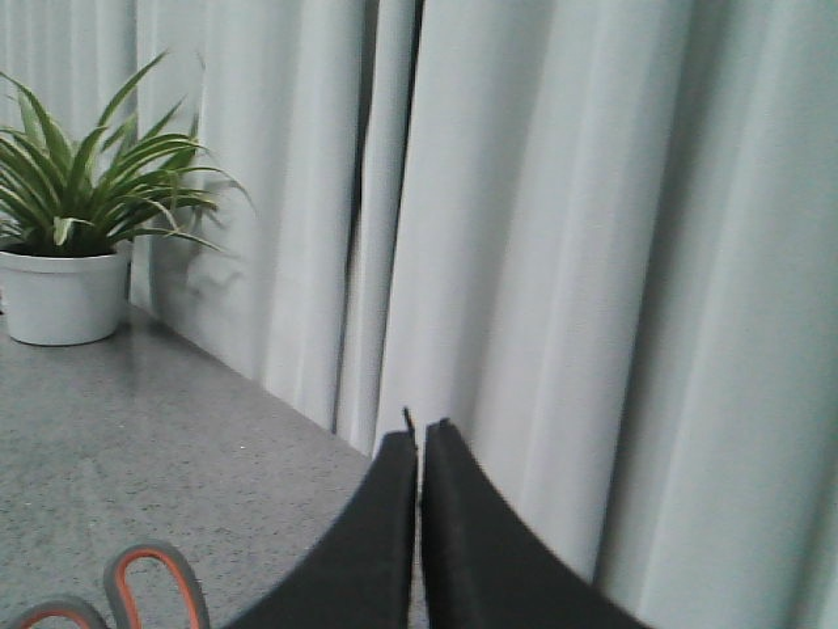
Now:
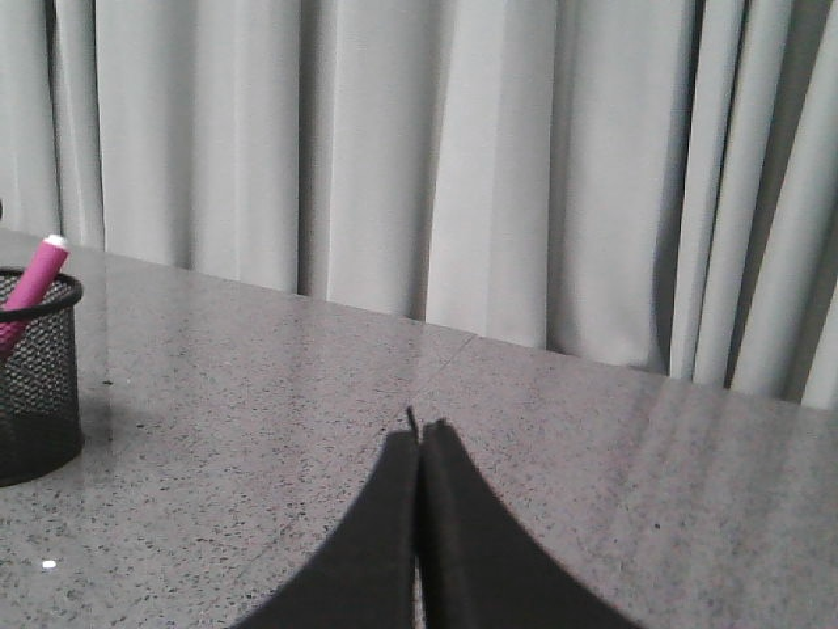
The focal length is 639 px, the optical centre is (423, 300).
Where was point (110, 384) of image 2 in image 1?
out of view
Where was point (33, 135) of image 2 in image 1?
[323, 320]
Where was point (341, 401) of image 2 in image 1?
out of view
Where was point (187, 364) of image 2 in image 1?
out of view
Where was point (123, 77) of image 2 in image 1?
[420, 283]
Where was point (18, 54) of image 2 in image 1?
[321, 237]
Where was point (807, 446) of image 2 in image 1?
out of view
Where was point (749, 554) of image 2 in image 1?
out of view
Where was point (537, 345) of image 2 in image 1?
out of view
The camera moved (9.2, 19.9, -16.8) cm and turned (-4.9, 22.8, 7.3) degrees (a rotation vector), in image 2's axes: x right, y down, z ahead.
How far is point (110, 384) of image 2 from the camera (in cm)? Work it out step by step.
Match in image 1: out of view, so can't triangulate
Estimated depth ~ 46.4 cm
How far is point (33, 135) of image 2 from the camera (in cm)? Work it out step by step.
Match in image 1: (323, 320)
Lens distortion: small
With the camera's turn undone = (323, 320) rotated by (4.9, -22.8, -7.3) degrees = (29, 296)
Shift in y = 296 - 135 = 161 px
Pixels from centre = 296 - 300 = -4 px
Depth = (focal length * move down - pixels from centre * move ahead) / shift = (639 * 19.9 - (-4) * (-16.8)) / 161 = (12716.1 - 67.2) / 161 = 12648.9 / 161 = 78.6 cm
